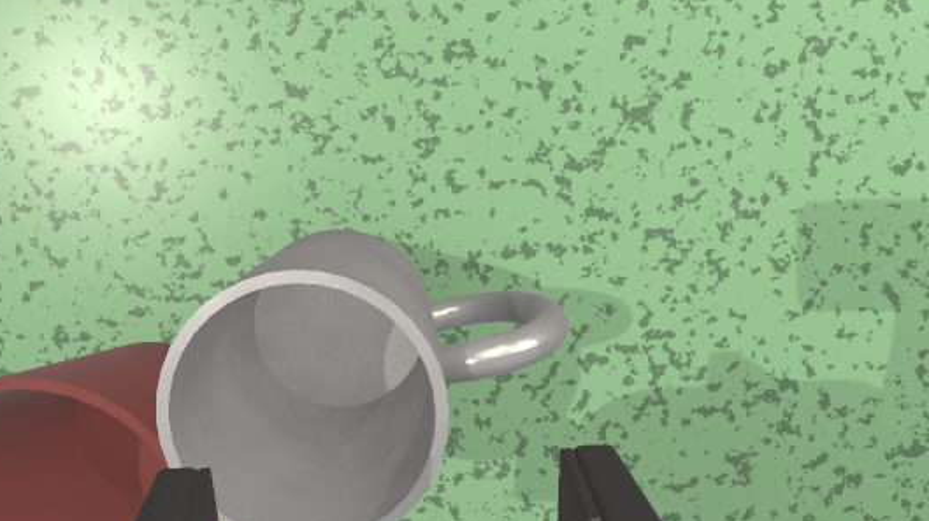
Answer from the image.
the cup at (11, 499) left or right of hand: left
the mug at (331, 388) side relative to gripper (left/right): left
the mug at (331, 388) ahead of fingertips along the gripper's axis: 15 centimeters
